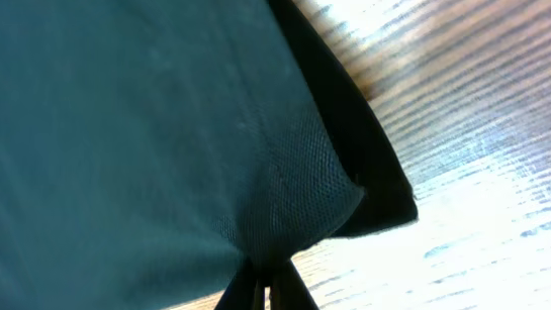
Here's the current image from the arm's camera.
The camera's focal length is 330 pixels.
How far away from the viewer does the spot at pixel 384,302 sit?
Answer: 20.3 centimetres
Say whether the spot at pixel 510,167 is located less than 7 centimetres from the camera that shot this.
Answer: No
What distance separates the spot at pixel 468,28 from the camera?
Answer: 13.1 centimetres
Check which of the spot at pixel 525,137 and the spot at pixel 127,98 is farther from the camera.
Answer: The spot at pixel 127,98
